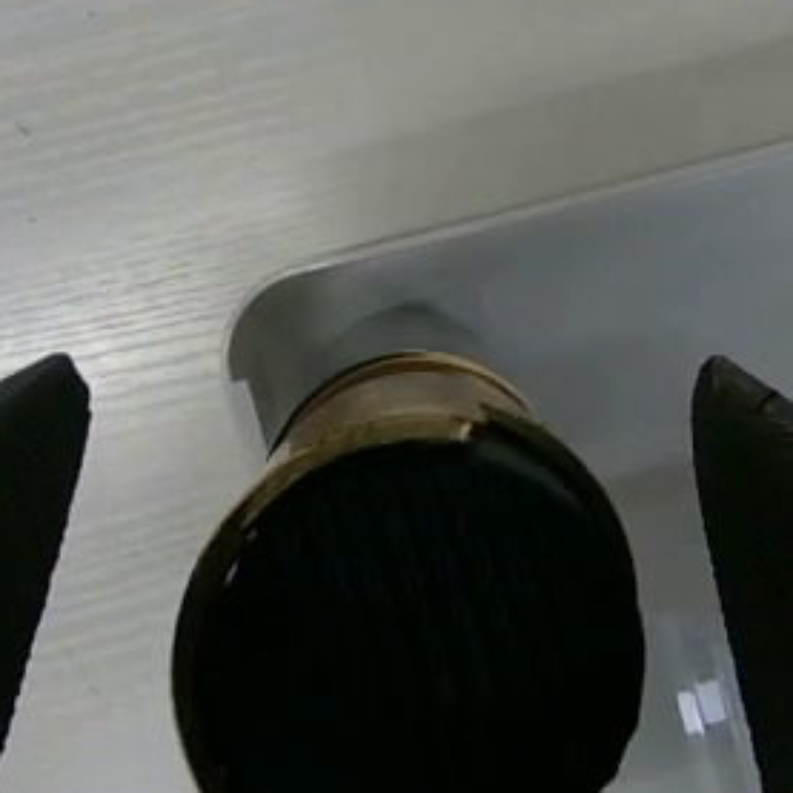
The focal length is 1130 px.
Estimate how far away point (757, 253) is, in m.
0.265
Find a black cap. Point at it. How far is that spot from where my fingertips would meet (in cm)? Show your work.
Where the fingertips would meet: at (380, 374), depth ≈ 14.9 cm
Black cap: at (407, 654), depth ≈ 9.3 cm
Ahead = object depth - fingertip depth = 9.3 - 14.9 = -5.6 cm
Right of the fingertips ≈ 0.5 cm
Down from the fingertips ≈ 1.7 cm
Total distance = sqrt(ahead^2 + right^2 + down^2) = sqrt((-5.6)^2 + 0.5^2 + 1.7^2) = 5.9 cm
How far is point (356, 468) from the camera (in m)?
0.094
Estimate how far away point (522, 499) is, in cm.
9.4
